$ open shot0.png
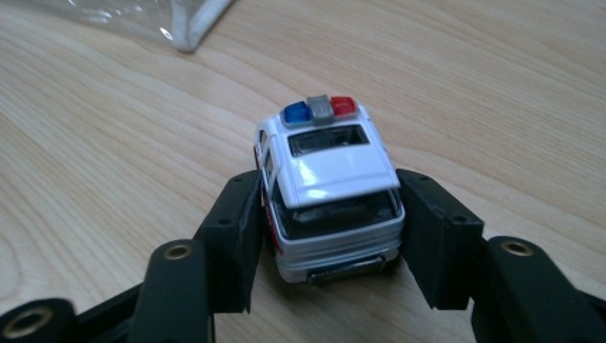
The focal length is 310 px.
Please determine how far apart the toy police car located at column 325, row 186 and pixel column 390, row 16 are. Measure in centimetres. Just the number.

15.2

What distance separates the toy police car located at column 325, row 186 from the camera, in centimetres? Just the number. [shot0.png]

7.5

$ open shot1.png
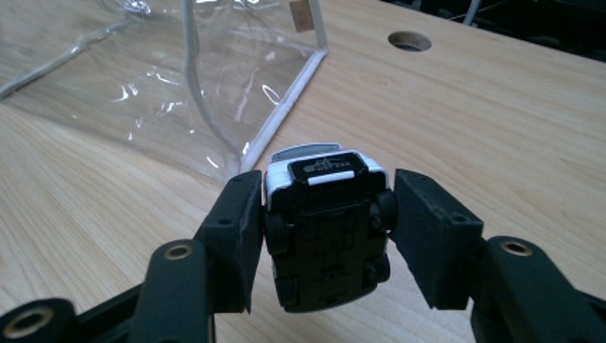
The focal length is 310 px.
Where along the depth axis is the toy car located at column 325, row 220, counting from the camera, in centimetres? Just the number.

8.8

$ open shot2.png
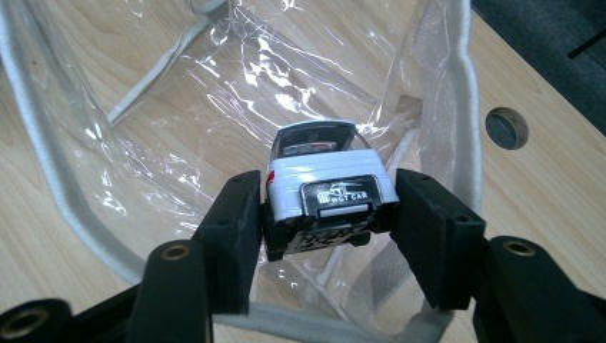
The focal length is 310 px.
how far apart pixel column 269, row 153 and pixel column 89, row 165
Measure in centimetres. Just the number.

15.9

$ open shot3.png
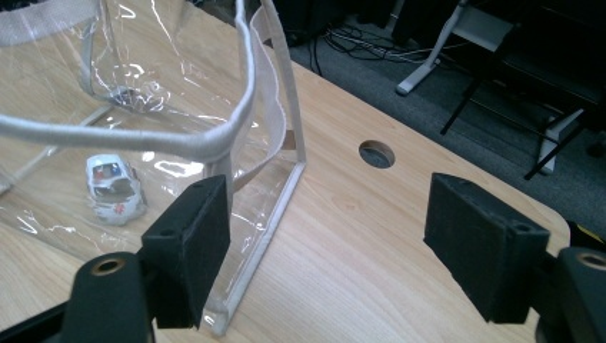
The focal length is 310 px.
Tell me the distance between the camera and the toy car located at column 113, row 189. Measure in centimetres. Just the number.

27.6

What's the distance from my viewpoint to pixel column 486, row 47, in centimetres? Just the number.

156.6

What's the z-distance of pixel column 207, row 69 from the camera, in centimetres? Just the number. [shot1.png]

30.7

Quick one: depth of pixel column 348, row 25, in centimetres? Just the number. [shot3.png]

196.4

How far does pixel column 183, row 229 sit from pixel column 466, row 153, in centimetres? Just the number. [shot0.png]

11.8

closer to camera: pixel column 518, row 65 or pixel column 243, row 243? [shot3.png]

pixel column 243, row 243

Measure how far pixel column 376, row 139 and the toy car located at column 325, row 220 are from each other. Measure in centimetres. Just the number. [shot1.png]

17.2

